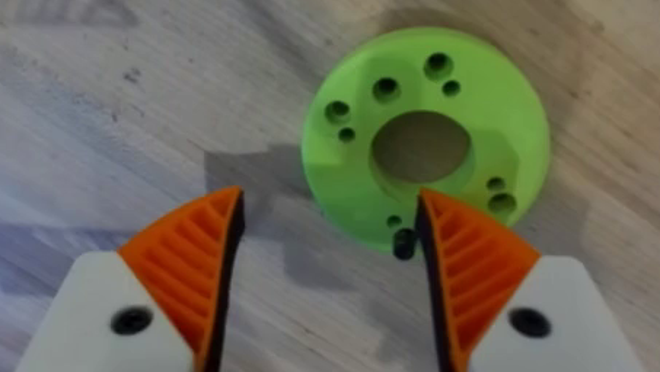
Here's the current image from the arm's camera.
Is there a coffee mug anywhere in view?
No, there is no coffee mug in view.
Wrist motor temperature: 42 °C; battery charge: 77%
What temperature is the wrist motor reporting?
42 °C
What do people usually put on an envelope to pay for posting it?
A postage stamp
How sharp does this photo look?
Somewhat soft and blurry.
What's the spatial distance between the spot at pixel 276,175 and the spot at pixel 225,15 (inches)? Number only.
3
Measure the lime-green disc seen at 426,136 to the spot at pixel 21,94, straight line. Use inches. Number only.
7
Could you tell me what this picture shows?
Two orange-and-white gripper fingers are reaching toward a lime-green ring with several holes in it, lying on a wood-grained surface.
